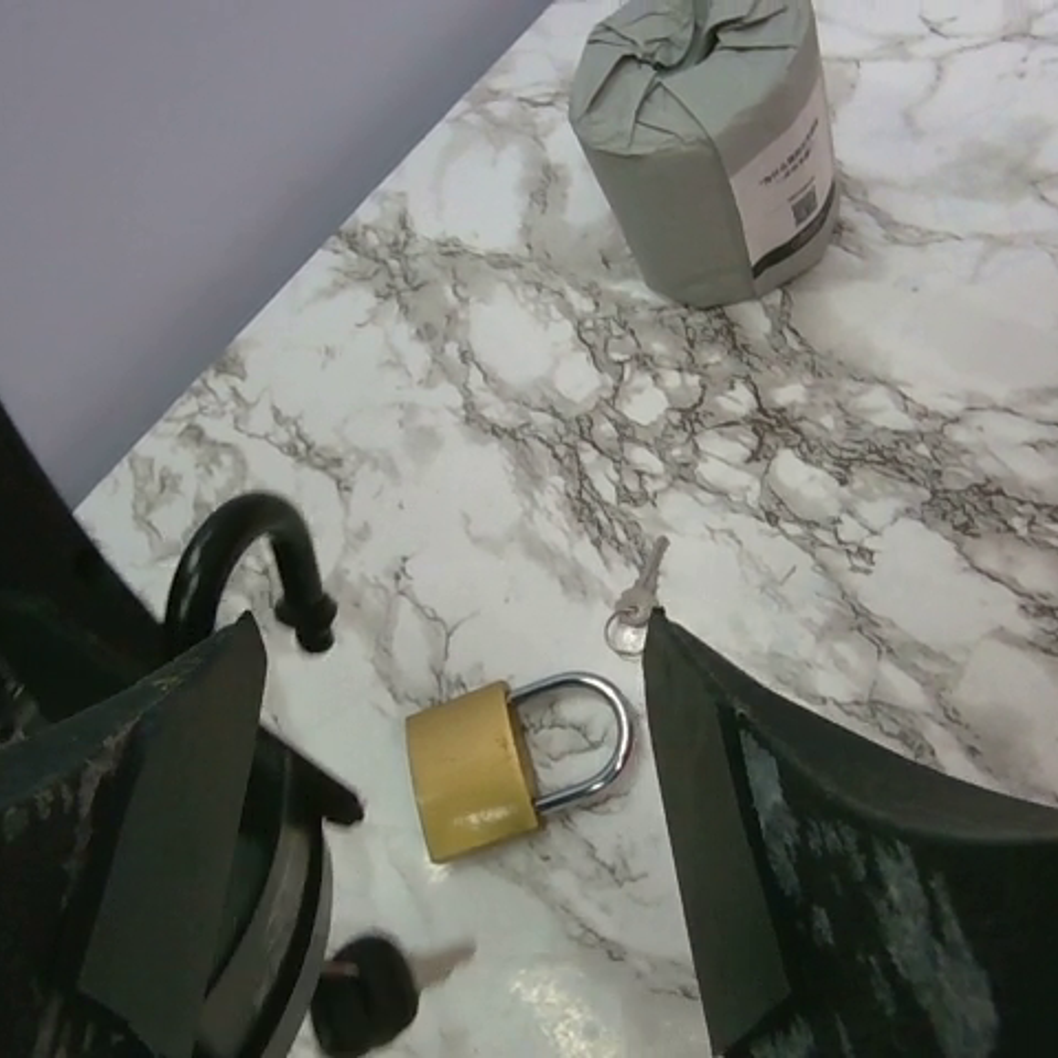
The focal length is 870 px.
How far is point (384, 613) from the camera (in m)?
0.444
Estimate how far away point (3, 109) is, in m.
0.478
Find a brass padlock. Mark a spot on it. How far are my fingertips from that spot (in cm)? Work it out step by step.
Where the fingertips would meet: at (450, 648), depth: about 14.9 cm
Brass padlock: at (477, 794), depth: about 36.3 cm
Ahead = object depth - fingertip depth = 36.3 - 14.9 = 21.4 cm
Right of the fingertips: about 0.2 cm
Down from the fingertips: about 9.0 cm
Total distance = sqrt(ahead^2 + right^2 + down^2) = sqrt(21.4^2 + 0.2^2 + 9.0^2) = 23.2 cm
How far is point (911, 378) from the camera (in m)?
0.376
